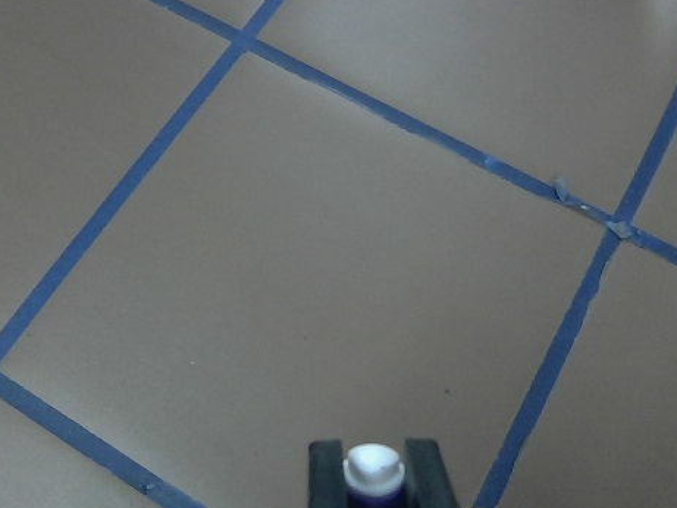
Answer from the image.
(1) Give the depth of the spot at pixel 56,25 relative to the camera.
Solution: 0.416 meters
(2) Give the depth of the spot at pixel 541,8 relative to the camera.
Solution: 0.432 meters
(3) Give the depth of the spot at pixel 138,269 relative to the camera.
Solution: 0.361 meters
